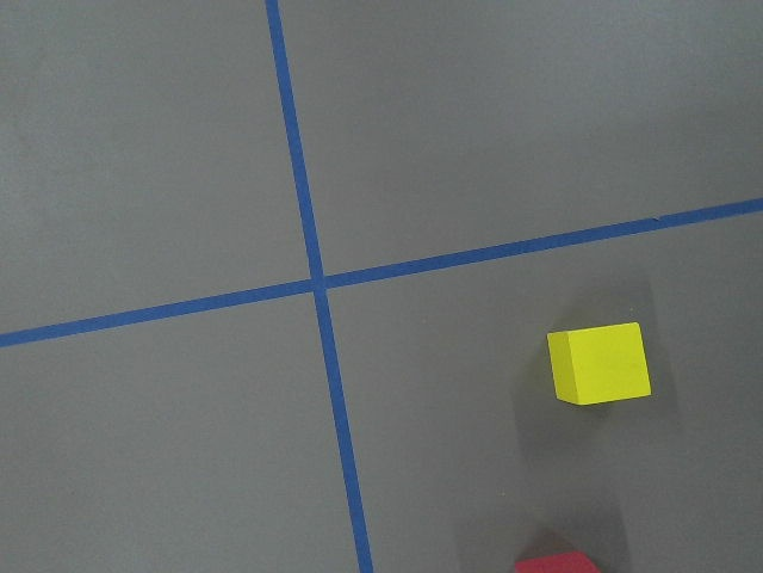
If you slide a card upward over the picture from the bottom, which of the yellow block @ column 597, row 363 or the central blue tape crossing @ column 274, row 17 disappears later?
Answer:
The central blue tape crossing.
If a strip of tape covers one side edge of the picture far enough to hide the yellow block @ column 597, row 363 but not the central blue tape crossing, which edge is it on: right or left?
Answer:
Right.
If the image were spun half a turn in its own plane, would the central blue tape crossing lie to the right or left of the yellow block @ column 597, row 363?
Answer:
Right.
